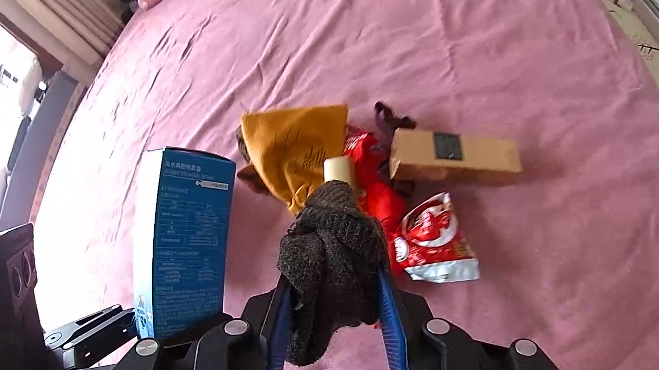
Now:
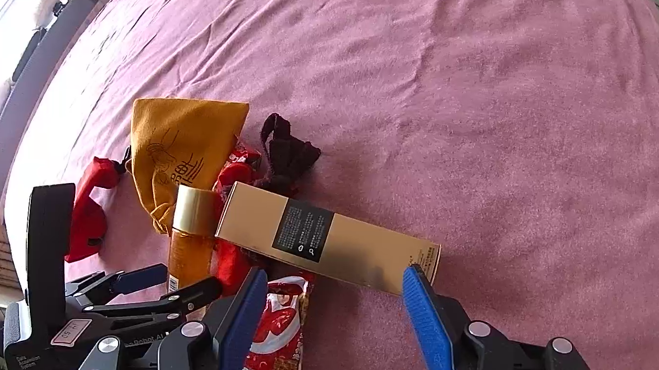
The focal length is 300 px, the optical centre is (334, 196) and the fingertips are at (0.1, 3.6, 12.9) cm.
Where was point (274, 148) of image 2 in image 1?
[387, 123]
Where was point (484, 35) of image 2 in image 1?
[480, 32]
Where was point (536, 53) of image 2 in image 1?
[514, 35]
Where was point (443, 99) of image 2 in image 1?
[474, 75]
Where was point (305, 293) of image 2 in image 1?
[448, 201]
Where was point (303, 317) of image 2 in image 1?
[455, 215]
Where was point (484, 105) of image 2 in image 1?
[499, 73]
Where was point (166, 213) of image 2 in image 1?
[311, 189]
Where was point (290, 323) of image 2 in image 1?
[451, 219]
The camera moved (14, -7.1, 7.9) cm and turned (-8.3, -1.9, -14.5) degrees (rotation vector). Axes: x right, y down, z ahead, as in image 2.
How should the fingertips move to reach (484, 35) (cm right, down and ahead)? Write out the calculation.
Same point in image 1: (480, 32)
Lens distortion: too large to triangulate
Depth ≈ 22.7 cm
Right of the camera ≈ 14.1 cm
Down from the camera ≈ -15.2 cm
Offset = (right, down, depth) − fingertips = (14.1, -15.2, 22.7) − (0.1, 3.6, 12.9) = (14.0, -18.8, 9.8) cm
Would the fingertips close on that exact spot? no
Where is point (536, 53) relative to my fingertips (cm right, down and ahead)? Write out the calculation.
Same point in image 1: (514, 35)
Lens distortion: too large to triangulate
Depth ≈ 20.6 cm
Right of the camera ≈ 18.5 cm
Down from the camera ≈ -13.1 cm
Offset = (right, down, depth) − fingertips = (18.5, -13.1, 20.6) − (0.1, 3.6, 12.9) = (18.4, -16.7, 7.7) cm
Would the fingertips close on that exact spot? no
